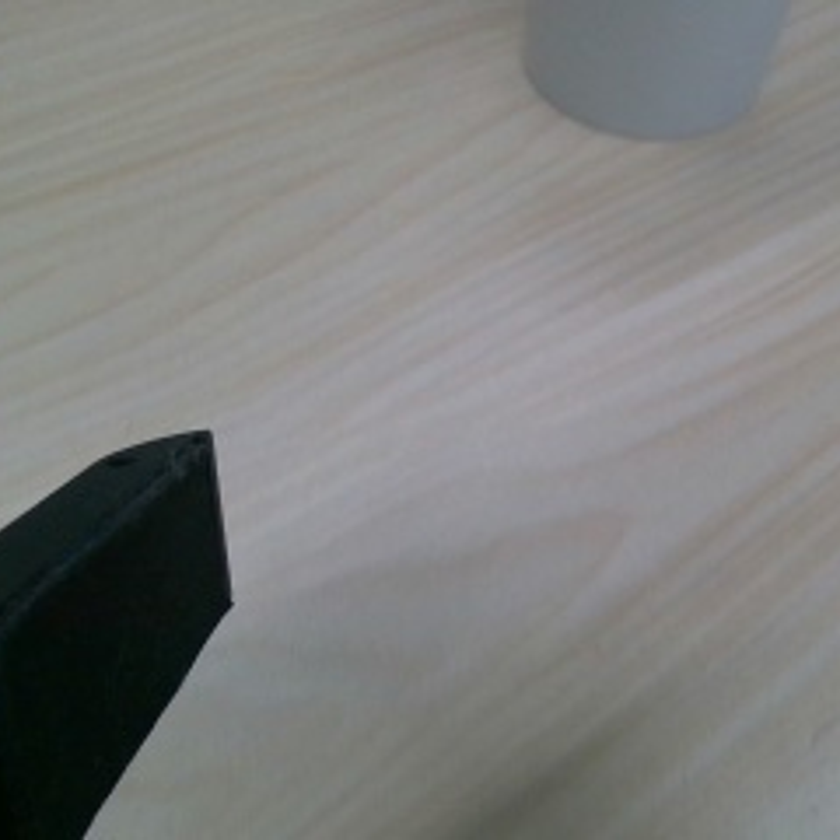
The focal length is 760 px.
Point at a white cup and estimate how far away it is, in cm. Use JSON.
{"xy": [652, 64], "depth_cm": 22.4}
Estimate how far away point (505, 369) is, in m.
0.19
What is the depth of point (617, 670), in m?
0.16
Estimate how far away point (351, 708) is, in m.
0.15
